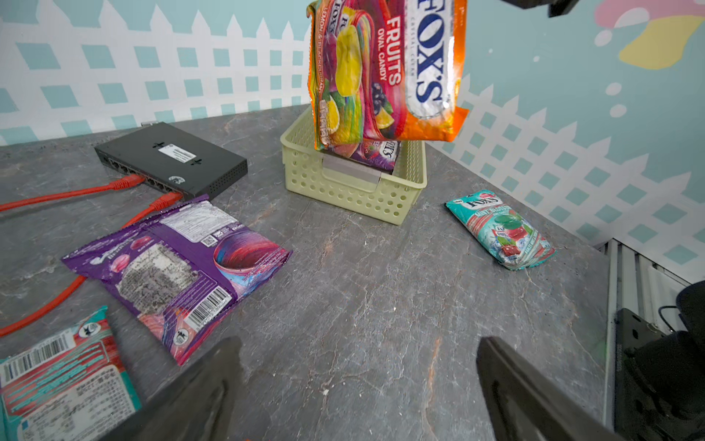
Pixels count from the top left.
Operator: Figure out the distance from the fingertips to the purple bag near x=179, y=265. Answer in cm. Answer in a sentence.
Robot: I'd put it at 22.6 cm.
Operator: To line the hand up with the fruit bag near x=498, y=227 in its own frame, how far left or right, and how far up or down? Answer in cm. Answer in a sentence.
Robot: Shift 23.3 cm right and 11.3 cm down.
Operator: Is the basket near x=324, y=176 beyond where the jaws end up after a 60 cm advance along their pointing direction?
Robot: no
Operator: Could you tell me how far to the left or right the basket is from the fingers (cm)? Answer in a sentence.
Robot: It's 4.5 cm left.
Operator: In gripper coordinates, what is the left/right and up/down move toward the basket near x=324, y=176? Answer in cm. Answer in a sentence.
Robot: Move the gripper 4.5 cm left and 2.6 cm down.
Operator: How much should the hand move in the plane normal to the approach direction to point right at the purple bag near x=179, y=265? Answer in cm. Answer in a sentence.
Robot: It's 17.3 cm left and 6.3 cm down.
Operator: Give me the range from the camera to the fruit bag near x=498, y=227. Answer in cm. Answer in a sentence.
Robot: The fruit bag near x=498, y=227 sits about 40.4 cm away.
